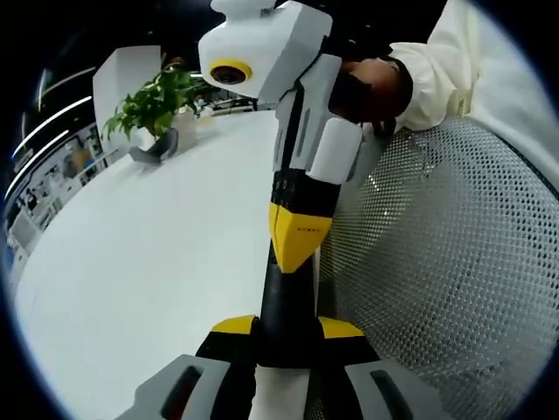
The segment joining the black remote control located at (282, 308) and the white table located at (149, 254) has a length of 17.4 cm.
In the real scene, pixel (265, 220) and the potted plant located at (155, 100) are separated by 53.7 cm, point to point.
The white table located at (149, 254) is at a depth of 17.0 cm.
